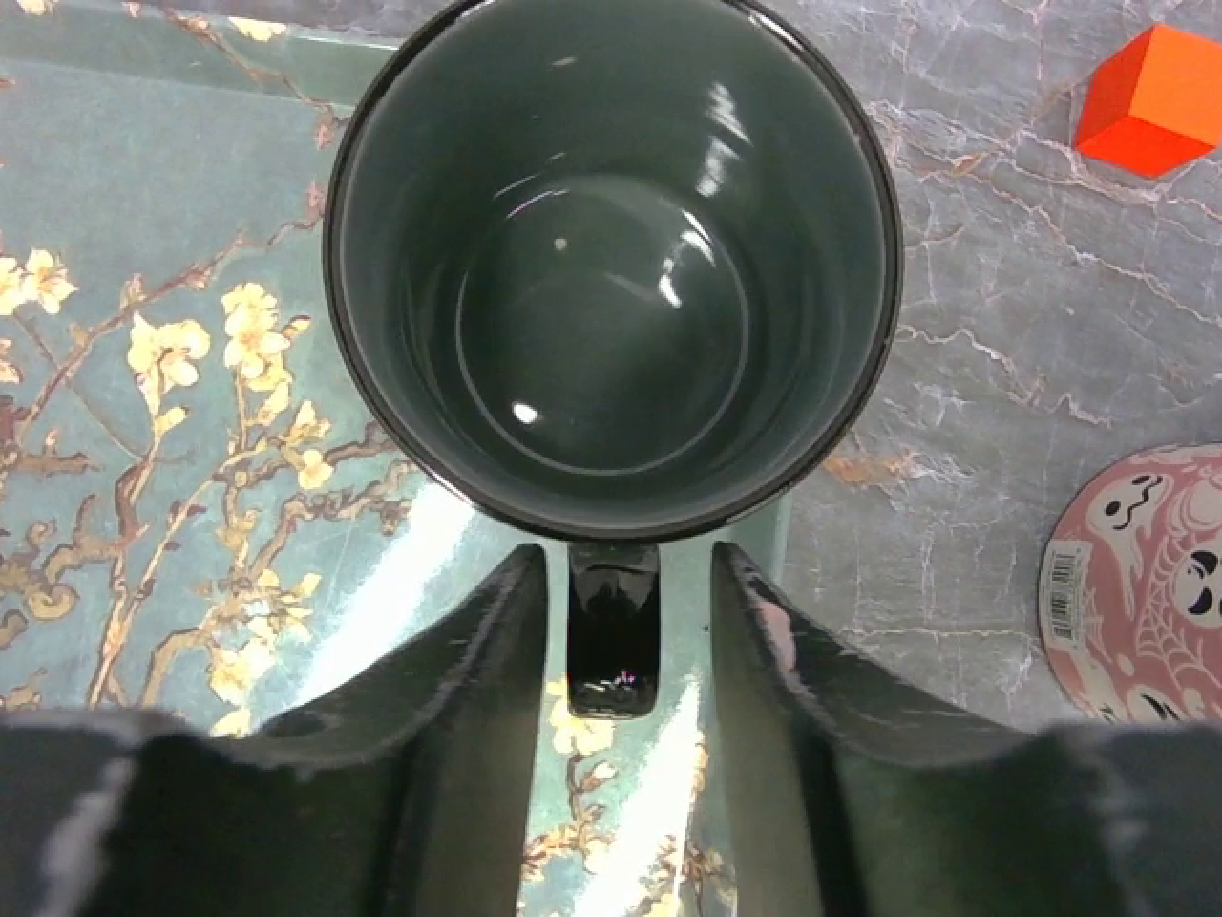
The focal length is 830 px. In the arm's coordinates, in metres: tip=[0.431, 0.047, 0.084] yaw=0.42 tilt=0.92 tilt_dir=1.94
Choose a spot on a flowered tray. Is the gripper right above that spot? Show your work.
Flowered tray: at (44, 251)
Where the gripper would land: (626, 564)
Gap right in the picture ≈ -0.143 m
Gap up in the picture ≈ 0.075 m
Picture right, in the arm's axes = (cos(yaw), sin(yaw)) = (cos(0.42), sin(0.42)) = (0.913, 0.408)
Picture up, in the arm's axes = (-sin(yaw), cos(yaw)) = (-0.408, 0.913)
Move = gap right × picture right + gap up × picture up = -0.143 × (0.913, 0.408) + 0.075 × (-0.408, 0.913) = (-0.161, 0.010) m
Goal = tip + move = (0.431, 0.047) + (-0.161, 0.010) = (0.270, 0.057) m
Length of the move = √((-0.161)² + 0.010²) = 0.161 m
Lined up (within 0.02 m)? 0.161 ≥ 0.02, so no
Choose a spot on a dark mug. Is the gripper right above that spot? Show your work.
Dark mug: at (613, 268)
Where the gripper would land: (626, 564)
Gap right in the picture ≈ -0.001 m
Gap up in the picture ≈ 0.057 m
Picture right, in the arm's axes = (cos(yaw), sin(yaw)) = (cos(0.42), sin(0.42)) = (0.913, 0.408)
Picture up, in the arm's axes = (-sin(yaw), cos(yaw)) = (-0.408, 0.913)
Move = gap right × picture right + gap up × picture up = -0.001 × (0.913, 0.408) + 0.057 × (-0.408, 0.913) = (-0.024, 0.052) m
Goal = tip + move = (0.431, 0.047) + (-0.024, 0.052) = (0.407, 0.099) m
Length of the move = √((-0.024)² + 0.052²) = 0.057 m
Lined up (within 0.02 m)? 0.057 ≥ 0.02, so no
